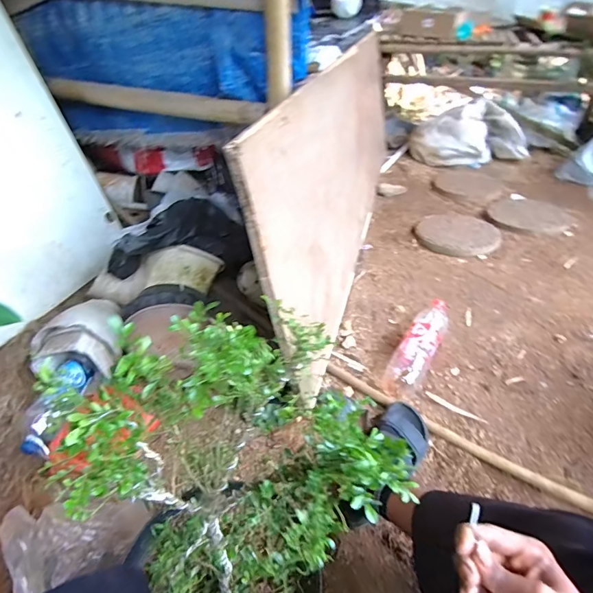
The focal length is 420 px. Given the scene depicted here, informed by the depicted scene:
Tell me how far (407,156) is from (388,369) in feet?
5.429

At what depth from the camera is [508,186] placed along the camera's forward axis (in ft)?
7.003

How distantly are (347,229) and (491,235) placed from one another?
0.583 m

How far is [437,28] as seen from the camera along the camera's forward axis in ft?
7.124

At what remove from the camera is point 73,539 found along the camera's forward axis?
652 millimetres

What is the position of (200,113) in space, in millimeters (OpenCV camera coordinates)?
(-278, -531, 1208)

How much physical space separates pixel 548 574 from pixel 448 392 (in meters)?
0.702

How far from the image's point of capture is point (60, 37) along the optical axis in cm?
137.9

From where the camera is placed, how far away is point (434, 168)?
89.70 inches

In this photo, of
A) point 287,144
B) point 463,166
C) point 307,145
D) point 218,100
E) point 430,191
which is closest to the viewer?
point 287,144

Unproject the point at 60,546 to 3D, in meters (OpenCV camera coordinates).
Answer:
(-0.363, 0.384, 0.638)

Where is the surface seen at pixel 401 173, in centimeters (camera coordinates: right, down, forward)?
(55.4, -64.8, 219.1)

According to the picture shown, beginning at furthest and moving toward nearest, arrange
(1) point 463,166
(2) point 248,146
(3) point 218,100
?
1. (1) point 463,166
2. (3) point 218,100
3. (2) point 248,146

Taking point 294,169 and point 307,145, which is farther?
point 307,145

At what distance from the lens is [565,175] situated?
2.077m

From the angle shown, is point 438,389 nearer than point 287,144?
No

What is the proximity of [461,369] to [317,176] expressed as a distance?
610 mm

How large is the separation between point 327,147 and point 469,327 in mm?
638

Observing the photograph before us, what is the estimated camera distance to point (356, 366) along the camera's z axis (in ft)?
3.613

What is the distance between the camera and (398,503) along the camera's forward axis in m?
0.671

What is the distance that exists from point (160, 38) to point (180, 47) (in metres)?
0.065

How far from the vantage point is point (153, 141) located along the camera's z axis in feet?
4.612

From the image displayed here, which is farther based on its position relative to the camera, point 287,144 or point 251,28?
point 251,28
